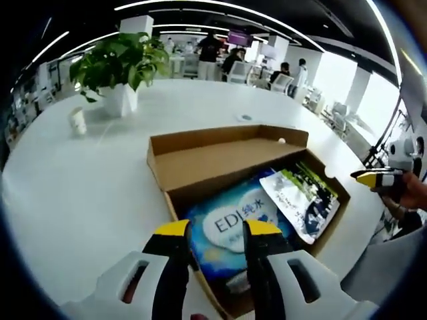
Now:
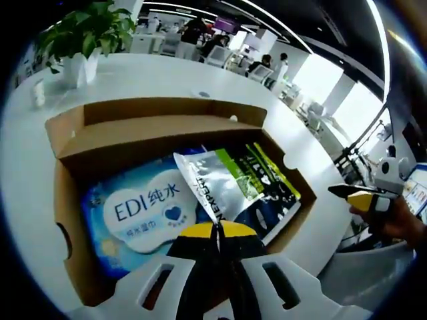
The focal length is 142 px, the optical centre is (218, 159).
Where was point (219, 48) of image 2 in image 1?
[238, 63]
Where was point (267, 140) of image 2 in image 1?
[311, 157]
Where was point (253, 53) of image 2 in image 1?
[271, 62]
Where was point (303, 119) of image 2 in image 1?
[329, 121]
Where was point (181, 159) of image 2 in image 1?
[264, 181]
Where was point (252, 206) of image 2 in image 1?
[310, 207]
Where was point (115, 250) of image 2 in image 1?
[218, 255]
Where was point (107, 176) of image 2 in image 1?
[202, 199]
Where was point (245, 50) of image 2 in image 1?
[262, 61]
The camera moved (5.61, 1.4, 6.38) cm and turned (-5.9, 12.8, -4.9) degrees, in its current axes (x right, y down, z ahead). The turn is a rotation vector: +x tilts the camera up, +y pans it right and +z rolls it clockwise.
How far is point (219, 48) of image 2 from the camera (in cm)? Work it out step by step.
Same point in image 1: (238, 63)
Lens distortion: too large to triangulate
Depth by eye ~ 198.0 cm
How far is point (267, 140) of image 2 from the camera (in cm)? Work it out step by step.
Same point in image 1: (311, 157)
Lens distortion: too large to triangulate
Depth by eye ~ 22.9 cm
